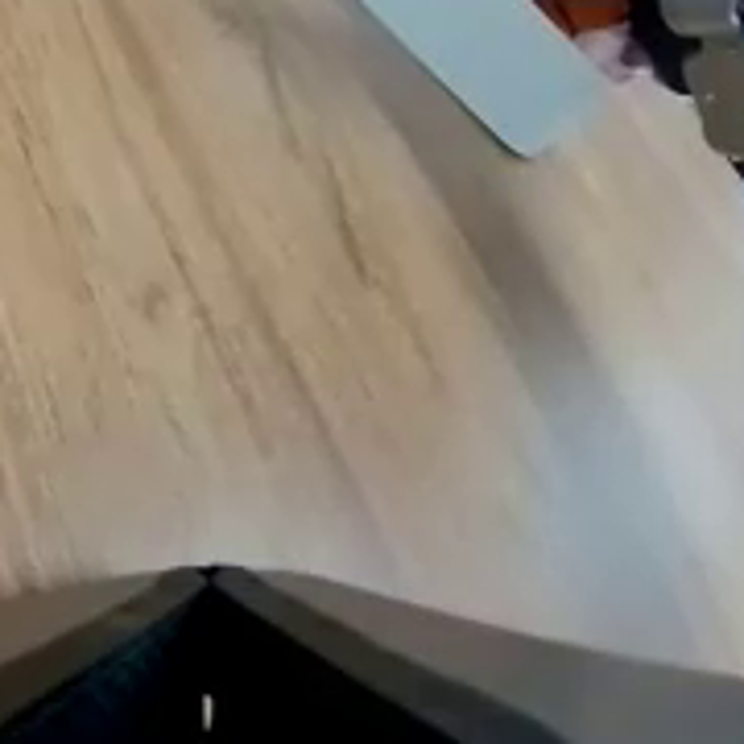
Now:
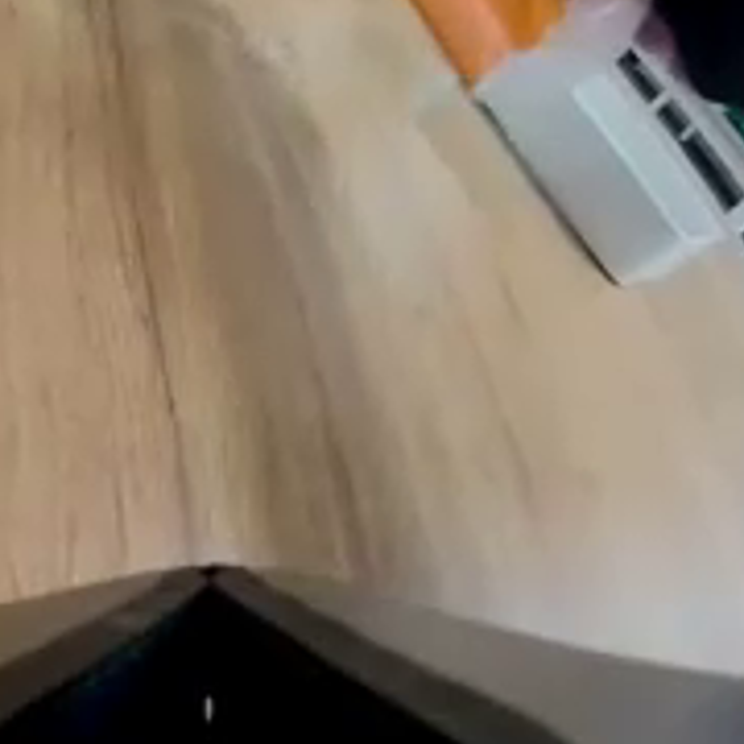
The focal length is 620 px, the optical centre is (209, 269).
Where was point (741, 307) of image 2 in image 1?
[674, 161]
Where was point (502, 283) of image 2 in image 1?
[334, 202]
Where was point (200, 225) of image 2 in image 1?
out of view
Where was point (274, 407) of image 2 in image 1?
out of view
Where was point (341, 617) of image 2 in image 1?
on the gripper
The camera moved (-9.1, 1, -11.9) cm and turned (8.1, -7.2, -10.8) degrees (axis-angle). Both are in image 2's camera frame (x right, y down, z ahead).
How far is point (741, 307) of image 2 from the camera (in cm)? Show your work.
In image 1: (674, 161)
Lens distortion: too large to triangulate
Depth ≈ 52.8 cm
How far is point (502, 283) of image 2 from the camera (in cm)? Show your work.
In image 1: (334, 202)
Lens distortion: too large to triangulate
Depth ≈ 32.3 cm
